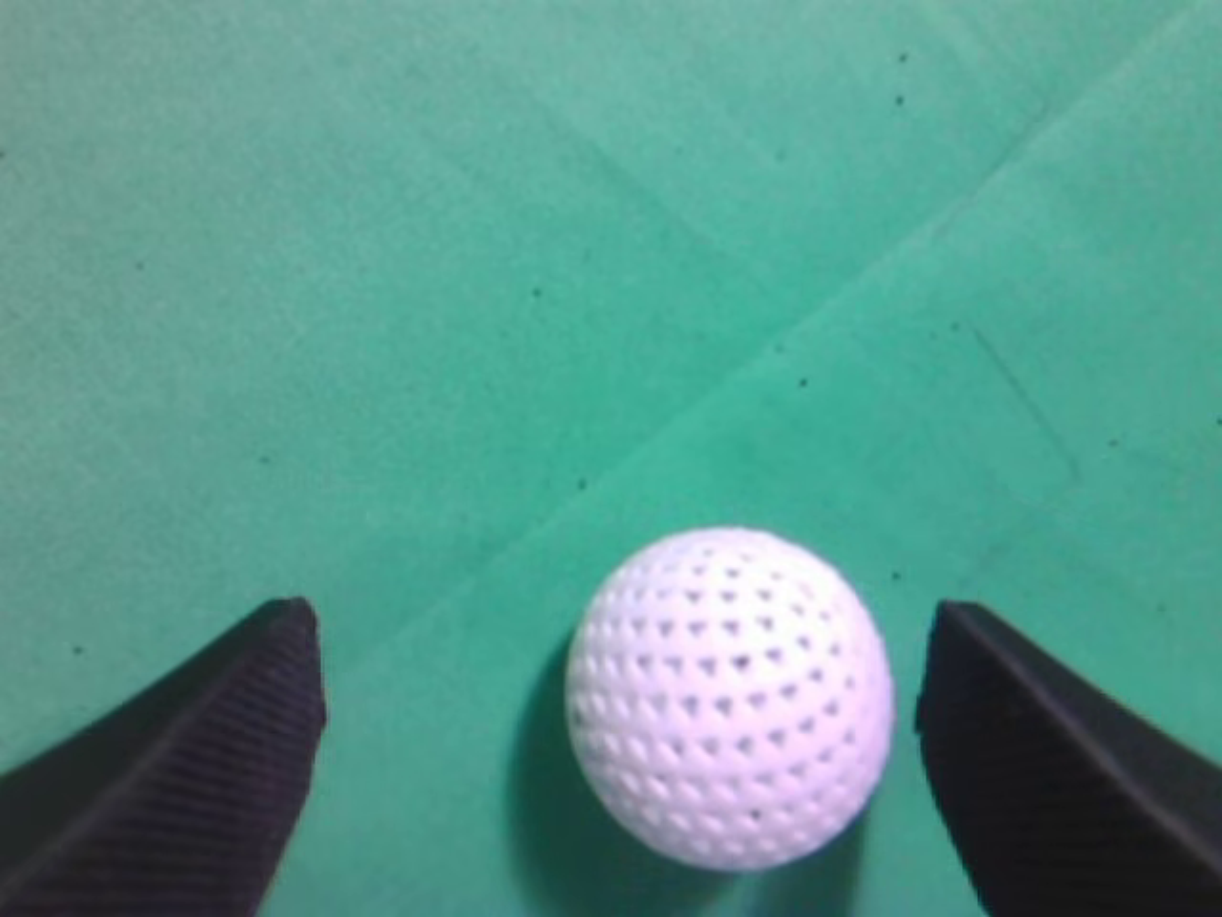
### Give your best guess for how wide the ball is. I need it in centimeters. Round it. Leave out the unit.
4

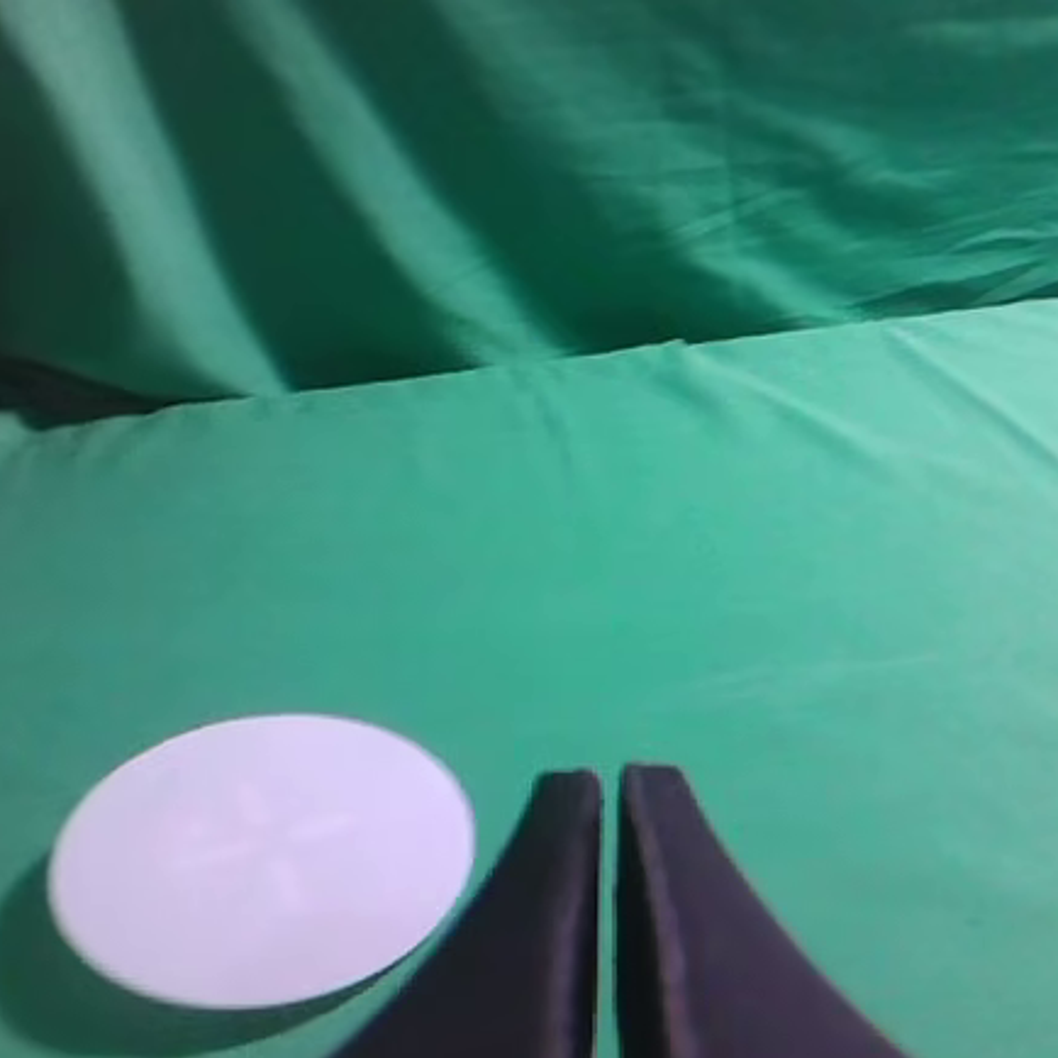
### Give your best guess for how wide the plate is. I need it in centimeters. Round it. Leave out the unit.
12

